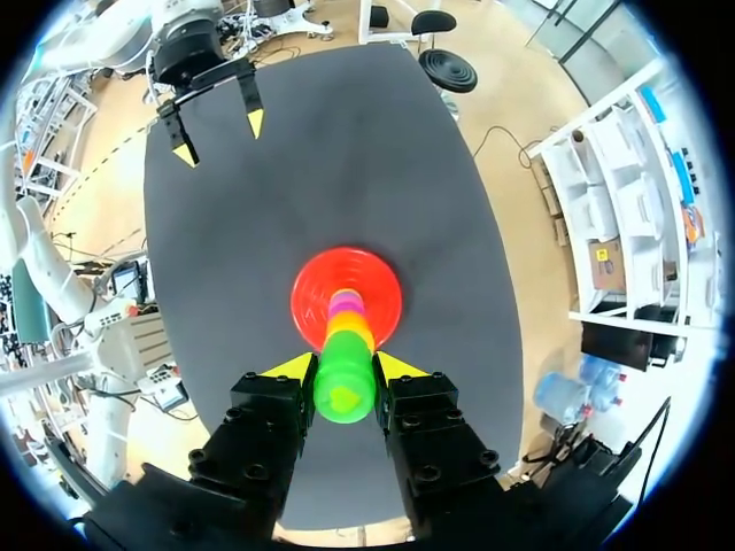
what's the real distance the spot at pixel (x=530, y=149) to the spot at pixel (x=216, y=149)
Report lengths in cm.
168.6 cm
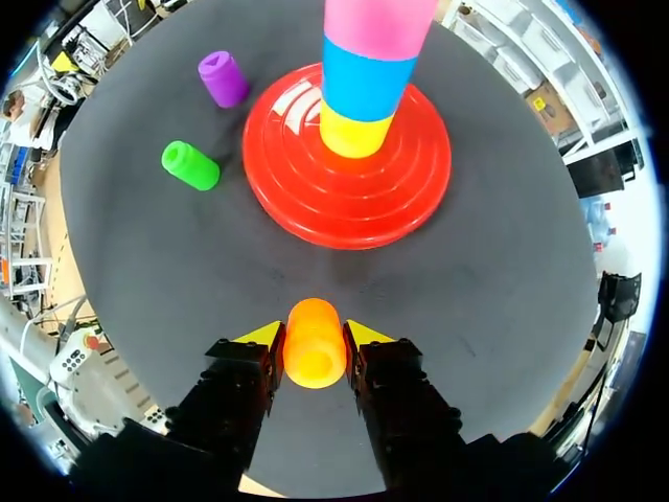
what's the real distance the spot at pixel (x=429, y=199) to the spot at pixel (x=406, y=64)
Report lengths in cm.
9.8 cm
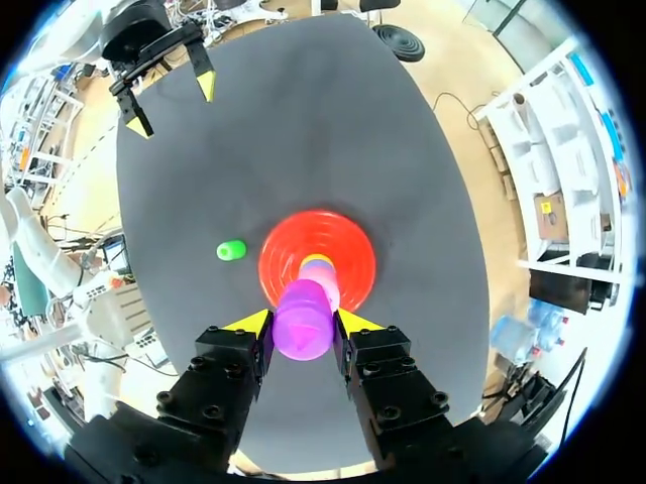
what's the real distance the spot at pixel (x=319, y=243) to the spot at pixel (x=231, y=301)
Report lengths in cm.
17.5 cm
